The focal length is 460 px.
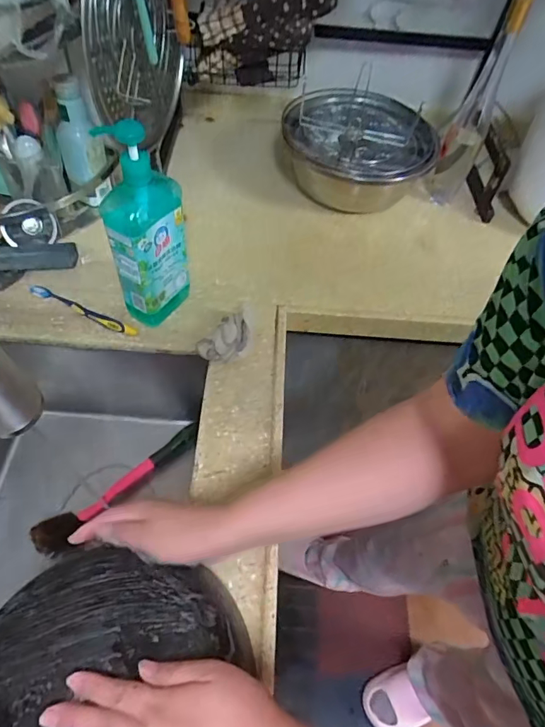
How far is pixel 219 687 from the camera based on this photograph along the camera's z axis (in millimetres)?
357

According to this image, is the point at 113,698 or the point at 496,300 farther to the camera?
the point at 113,698

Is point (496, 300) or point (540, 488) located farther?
point (496, 300)

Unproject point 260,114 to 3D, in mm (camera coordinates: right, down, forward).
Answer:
(-26, -547, 1008)

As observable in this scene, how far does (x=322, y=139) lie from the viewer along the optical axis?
0.838 meters

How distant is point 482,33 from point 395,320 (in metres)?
0.618

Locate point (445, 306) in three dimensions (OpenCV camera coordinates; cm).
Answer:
(28.3, -9.3, 75.0)

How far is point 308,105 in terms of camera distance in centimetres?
87.5

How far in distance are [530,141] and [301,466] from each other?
794mm

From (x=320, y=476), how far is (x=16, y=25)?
0.611 meters

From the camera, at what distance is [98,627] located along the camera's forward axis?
15.94 inches

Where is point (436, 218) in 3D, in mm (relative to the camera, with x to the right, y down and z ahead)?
(322, -284, 899)

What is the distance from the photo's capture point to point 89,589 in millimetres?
423

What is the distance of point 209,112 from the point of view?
1.001m

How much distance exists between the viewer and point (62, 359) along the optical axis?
74.5 cm

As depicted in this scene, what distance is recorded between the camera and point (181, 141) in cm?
98.6

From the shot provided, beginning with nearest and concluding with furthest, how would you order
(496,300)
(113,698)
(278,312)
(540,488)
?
1. (540,488)
2. (496,300)
3. (113,698)
4. (278,312)

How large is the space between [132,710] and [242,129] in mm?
1012

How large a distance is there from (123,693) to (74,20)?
2.404 feet

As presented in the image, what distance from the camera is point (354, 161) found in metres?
0.807

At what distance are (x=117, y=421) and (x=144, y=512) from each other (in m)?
0.420

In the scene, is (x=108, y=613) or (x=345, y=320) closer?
(x=108, y=613)

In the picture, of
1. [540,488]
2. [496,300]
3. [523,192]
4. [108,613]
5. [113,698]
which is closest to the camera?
[540,488]
